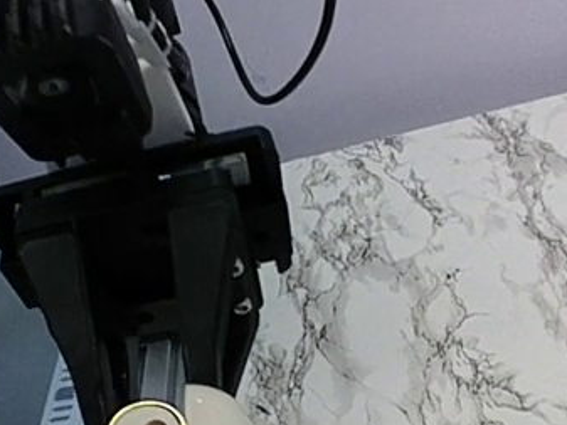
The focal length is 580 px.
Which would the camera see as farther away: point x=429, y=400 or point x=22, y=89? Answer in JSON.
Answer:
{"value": "point x=429, y=400"}
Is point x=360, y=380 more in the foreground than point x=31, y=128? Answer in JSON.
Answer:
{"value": false}
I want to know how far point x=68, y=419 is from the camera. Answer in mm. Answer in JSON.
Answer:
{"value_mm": 419}
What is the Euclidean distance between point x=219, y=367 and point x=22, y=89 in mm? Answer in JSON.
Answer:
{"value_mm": 86}
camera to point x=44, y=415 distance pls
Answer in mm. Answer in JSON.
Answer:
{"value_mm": 426}
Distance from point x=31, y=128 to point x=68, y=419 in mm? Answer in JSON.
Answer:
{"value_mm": 358}
